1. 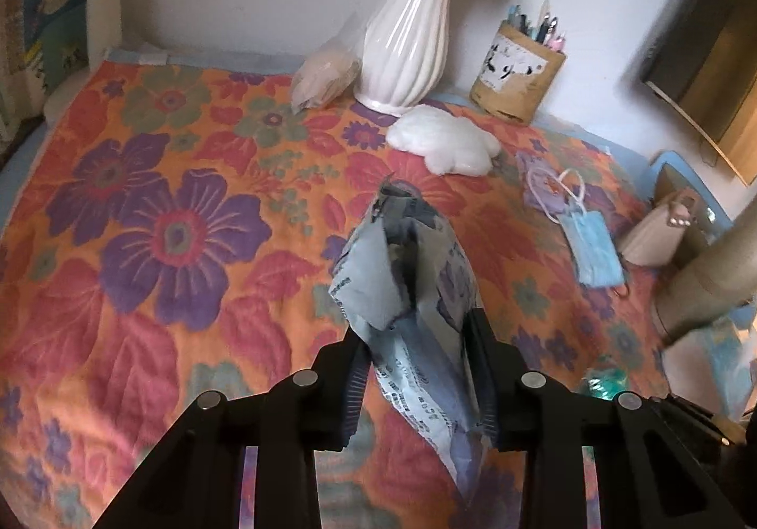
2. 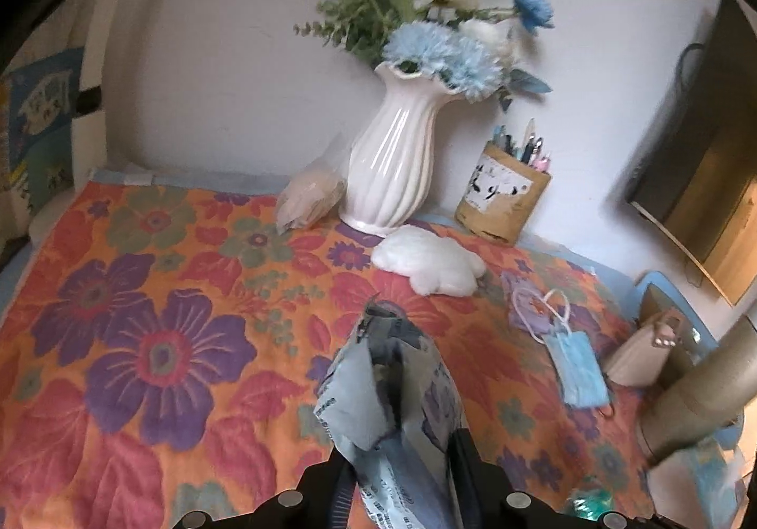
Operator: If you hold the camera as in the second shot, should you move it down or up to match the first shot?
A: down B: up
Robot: A
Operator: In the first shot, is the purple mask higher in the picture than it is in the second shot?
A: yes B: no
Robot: A
